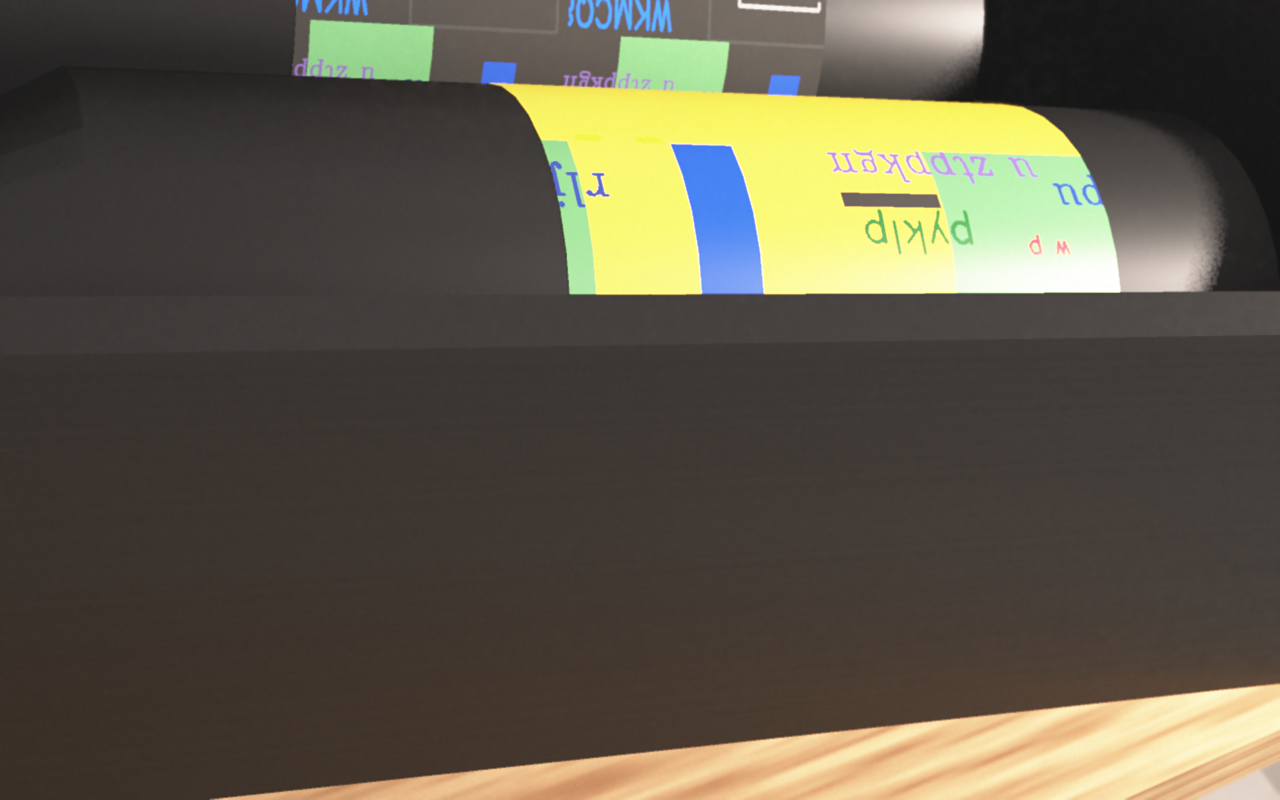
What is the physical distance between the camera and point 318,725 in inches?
13.27

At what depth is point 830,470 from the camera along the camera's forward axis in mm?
320

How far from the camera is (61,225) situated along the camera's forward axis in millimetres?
307

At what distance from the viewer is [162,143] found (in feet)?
1.043

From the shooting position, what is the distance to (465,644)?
33.0cm

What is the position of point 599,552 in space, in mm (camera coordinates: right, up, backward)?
(-7, -25, -319)

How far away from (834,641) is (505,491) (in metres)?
0.094

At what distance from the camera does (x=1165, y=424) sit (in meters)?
0.339

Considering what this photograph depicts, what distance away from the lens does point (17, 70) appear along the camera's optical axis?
36.0 cm

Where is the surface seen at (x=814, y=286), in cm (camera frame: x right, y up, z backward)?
(3.1, 2.0, -35.6)

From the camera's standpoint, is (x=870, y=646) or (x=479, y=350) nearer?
(x=479, y=350)

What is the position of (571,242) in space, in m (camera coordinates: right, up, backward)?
(-0.012, 0.027, -0.338)

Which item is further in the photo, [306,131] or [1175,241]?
[1175,241]

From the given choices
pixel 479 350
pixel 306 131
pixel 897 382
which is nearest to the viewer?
pixel 479 350

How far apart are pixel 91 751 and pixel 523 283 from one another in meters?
0.105

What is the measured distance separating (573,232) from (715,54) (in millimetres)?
91

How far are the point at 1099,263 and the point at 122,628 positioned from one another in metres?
0.197

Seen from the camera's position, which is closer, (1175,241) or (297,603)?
(297,603)

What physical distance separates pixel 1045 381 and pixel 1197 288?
8.9 centimetres

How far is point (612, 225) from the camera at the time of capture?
1.123 ft

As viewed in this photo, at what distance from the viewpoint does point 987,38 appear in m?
0.530

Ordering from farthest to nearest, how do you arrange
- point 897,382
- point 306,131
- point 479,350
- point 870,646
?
point 870,646 > point 306,131 > point 897,382 > point 479,350

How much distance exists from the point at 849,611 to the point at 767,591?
0.072 ft
